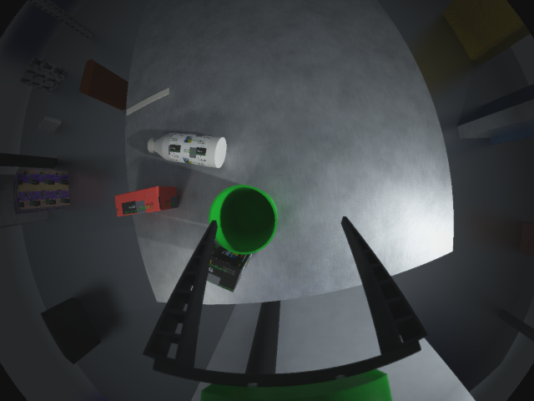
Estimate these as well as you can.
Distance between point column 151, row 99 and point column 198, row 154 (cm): 21.6
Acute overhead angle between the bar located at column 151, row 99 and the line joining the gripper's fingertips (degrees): 10
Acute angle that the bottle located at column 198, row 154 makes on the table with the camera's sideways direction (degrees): 11
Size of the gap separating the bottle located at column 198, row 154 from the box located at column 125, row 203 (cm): 4.5
